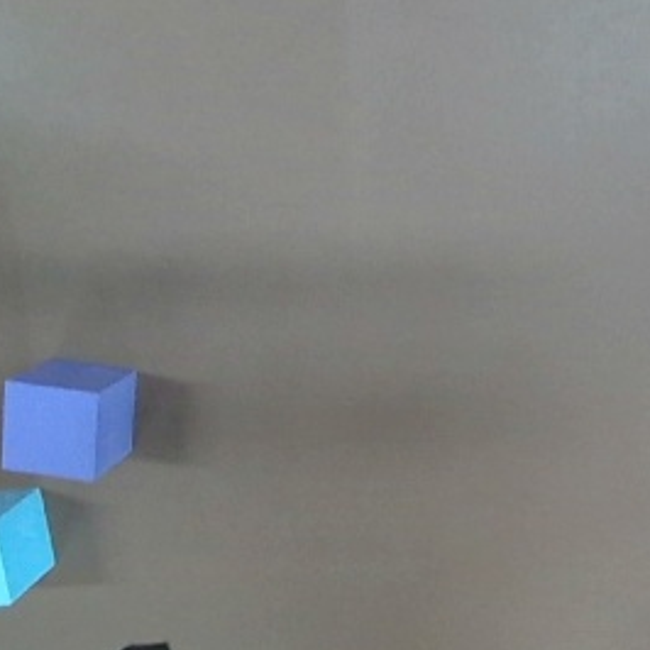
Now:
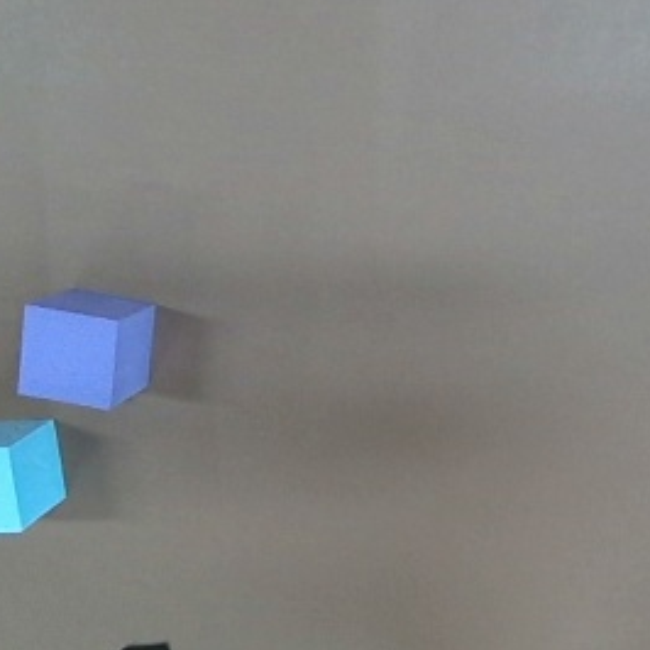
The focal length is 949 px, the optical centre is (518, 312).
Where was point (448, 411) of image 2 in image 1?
[431, 463]
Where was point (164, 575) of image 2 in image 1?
[157, 637]
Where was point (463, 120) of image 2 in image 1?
[432, 177]
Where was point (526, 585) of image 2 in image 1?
[517, 631]
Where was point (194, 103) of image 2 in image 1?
[166, 171]
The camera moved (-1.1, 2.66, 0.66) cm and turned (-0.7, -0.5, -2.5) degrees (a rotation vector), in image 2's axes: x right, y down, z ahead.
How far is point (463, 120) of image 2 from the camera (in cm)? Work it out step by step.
In image 1: (432, 177)
Lens distortion: small
Corrected for the turn = (432, 177) rotated by (0.7, 0.5, 2.5) degrees = (446, 162)
Parallax in y = 162 - 120 = 42 px
Pixels from centre = 162 - 312 = -150 px
Depth = (focal length * move down - pixels from centre * move ahead) / parallax = (949 * 2.66 - (-150) * 0.66) / 42 = (2524.34 - (-99)) / 42 = 2623.34 / 42 = 62.5 cm
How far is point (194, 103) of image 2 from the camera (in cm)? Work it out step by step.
In image 1: (166, 171)
Lens distortion: small
Corrected for the turn = (166, 171) rotated by (0.7, 0.5, 2.5) degrees = (181, 145)
Parallax in y = 145 - 103 = 42 px
Pixels from centre = 145 - 312 = -167 px
Depth = (focal length * move down - pixels from centre * move ahead) / parallax = (949 * 2.66 - (-167) * 0.66) / 42 = (2524.34 - (-110.22)) / 42 = 2634.56 / 42 = 62.7 cm
